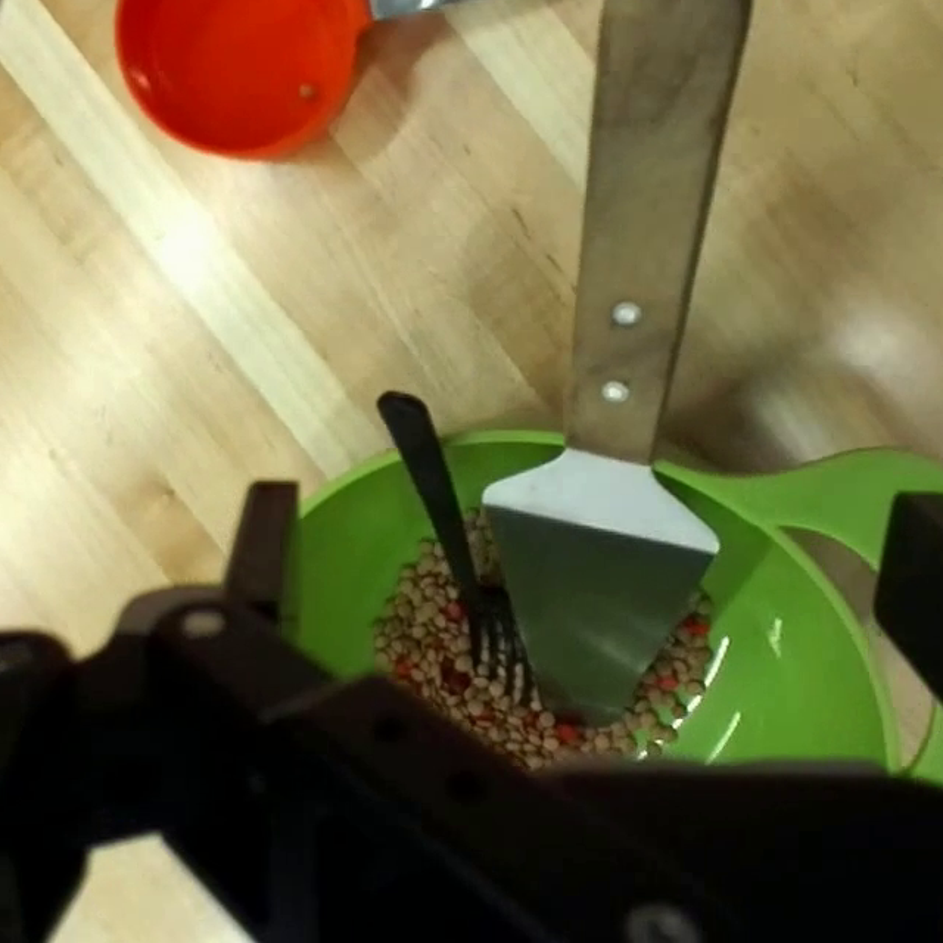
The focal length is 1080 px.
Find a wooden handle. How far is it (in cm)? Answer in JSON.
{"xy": [675, 12], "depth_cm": 19.6}
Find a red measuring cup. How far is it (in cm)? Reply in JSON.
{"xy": [243, 12], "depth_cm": 35.8}
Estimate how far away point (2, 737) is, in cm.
9.5
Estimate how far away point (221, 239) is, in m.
0.380
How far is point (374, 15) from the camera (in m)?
0.324
